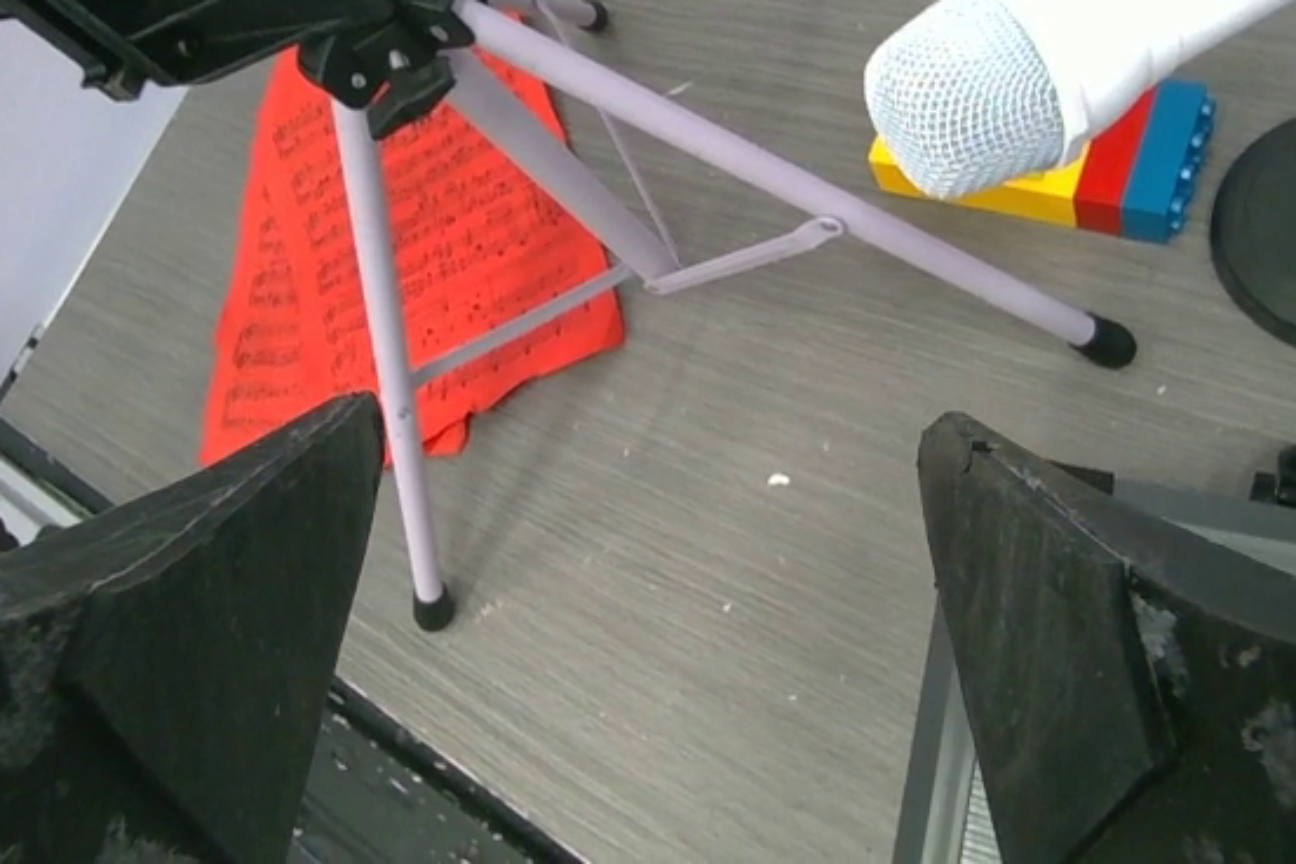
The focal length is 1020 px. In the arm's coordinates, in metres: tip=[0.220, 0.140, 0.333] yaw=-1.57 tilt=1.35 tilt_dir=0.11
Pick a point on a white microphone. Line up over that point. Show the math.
White microphone: pixel (1057, 31)
Where the gripper would land: (987, 653)
Gap right in the image ≈ 0.066 m
Gap up in the image ≈ 0.094 m
Image right, in the arm's axes = (cos(yaw), sin(yaw)) = (cos(-1.57), sin(-1.57)) = (0.001, -1.000)
Image up, in the arm's axes = (-sin(yaw), cos(yaw)) = (1.000, 0.001)
Move = gap right × image right + gap up × image up = 0.066 × (0.001, -1.000) + 0.094 × (1.000, 0.001) = (0.094, -0.066) m
Goal = tip + move = (0.220, 0.140) + (0.094, -0.066) = (0.314, 0.074) m
Length of the move = √(0.094² + (-0.066)²) = 0.115 m
Already lined up (within 0.02 m)? 0.115 ≥ 0.02, so no
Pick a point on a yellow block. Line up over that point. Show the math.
Yellow block: pixel (1050, 200)
Where the gripper would land: (987, 653)
Gap right in the image ≈ 0.054 m
Gap up in the image ≈ 0.186 m
Image right, in the arm's axes = (cos(yaw), sin(yaw)) = (cos(-1.57), sin(-1.57)) = (0.001, -1.000)
Image up, in the arm's axes = (-sin(yaw), cos(yaw)) = (1.000, 0.001)
Move = gap right × image right + gap up × image up = 0.054 × (0.001, -1.000) + 0.186 × (1.000, 0.001) = (0.186, -0.054) m
Goal = tip + move = (0.220, 0.140) + (0.186, -0.054) = (0.406, 0.086) m
Length of the move = √(0.186² + (-0.054)²) = 0.194 m
Already lined up (within 0.02 m)? 0.194 ≥ 0.02, so no
